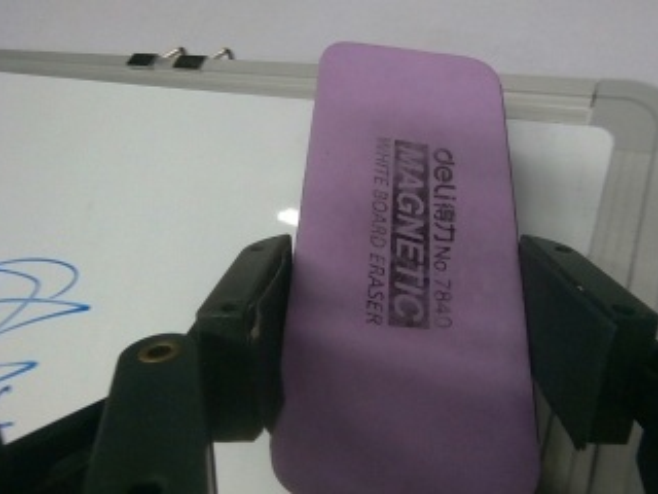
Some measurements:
Could you check if point (303,276) is closer to the camera than 50 millimetres?
[A] Yes
[B] No
[B]
Could you check if point (541,155) is closer to the camera than 200 millimetres?
[A] No
[B] Yes
[B]
Could you check if the purple whiteboard eraser at (404,155) is closer to the camera than 200 millimetres?
[A] Yes
[B] No
[A]
Could you check if point (622,239) is closer to the camera than 200 millimetres?
[A] No
[B] Yes
[B]
Could you check if point (223,153) is closer to the camera than 270 millimetres?
[A] No
[B] Yes
[B]
Could you check if point (636,48) is closer to the camera than 100 millimetres?
[A] No
[B] Yes
[A]
Give the depth of point (459,278) relative to the camera.
[A] 27 millimetres
[B] 79 millimetres
[C] 39 millimetres
[D] 55 millimetres
[B]
